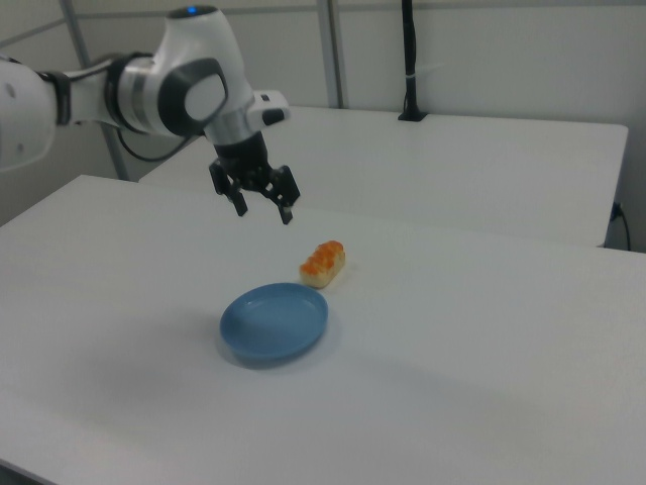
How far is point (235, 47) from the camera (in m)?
0.829
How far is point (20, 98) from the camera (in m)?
0.583
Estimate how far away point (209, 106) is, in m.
0.789
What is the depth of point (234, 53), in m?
0.825
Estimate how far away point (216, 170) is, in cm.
98.2
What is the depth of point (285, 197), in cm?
94.5
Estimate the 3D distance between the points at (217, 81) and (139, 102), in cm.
10.2
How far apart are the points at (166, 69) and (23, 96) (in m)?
0.207
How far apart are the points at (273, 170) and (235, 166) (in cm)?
5.8
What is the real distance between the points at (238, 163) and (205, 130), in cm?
6.7
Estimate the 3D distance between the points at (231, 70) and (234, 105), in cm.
4.9
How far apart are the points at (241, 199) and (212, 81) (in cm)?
28.1
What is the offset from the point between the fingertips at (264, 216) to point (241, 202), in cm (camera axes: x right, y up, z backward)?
-4.0, 2.4, -1.0
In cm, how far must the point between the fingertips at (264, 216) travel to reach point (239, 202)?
4.9
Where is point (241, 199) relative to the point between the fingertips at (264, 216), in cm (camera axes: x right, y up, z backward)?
-4.0, 2.9, -0.9
